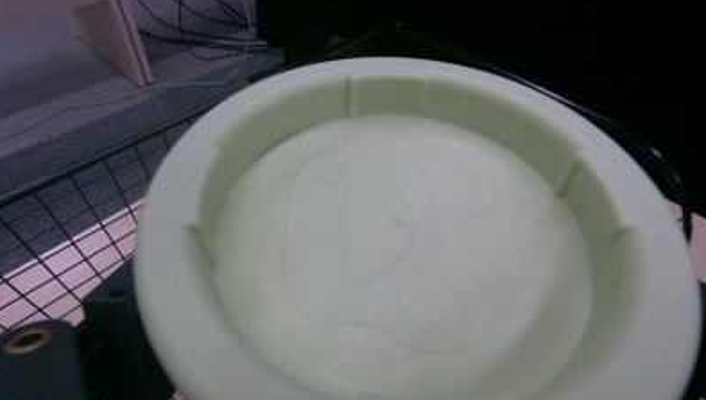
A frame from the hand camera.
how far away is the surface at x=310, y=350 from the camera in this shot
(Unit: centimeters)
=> 6.3 cm.
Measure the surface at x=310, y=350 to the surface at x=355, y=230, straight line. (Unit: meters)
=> 0.025 m.
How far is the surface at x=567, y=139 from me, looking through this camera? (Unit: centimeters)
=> 8.4 cm.
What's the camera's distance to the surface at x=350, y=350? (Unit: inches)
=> 2.5 in.
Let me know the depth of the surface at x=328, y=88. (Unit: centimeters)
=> 9.6 cm.
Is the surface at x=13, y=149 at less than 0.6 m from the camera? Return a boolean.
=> False
